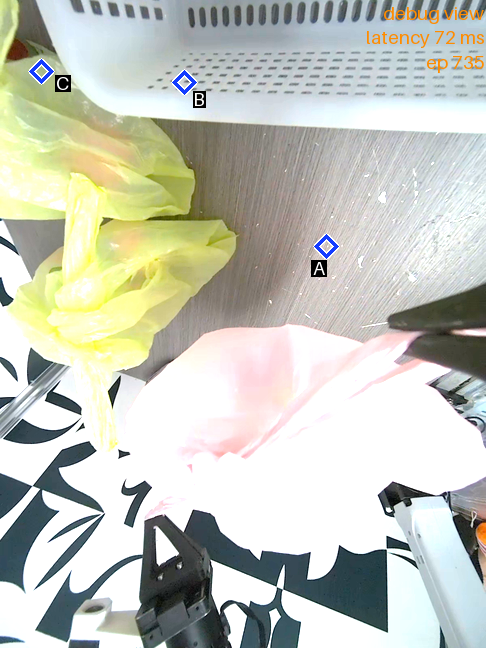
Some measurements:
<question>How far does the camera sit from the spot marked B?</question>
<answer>Roughly 0.191 m</answer>
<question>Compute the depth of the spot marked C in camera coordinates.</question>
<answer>Roughly 0.196 m</answer>
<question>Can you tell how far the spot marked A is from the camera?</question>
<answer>Roughly 0.333 m</answer>
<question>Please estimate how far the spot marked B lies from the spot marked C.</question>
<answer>Roughly 0.097 m</answer>
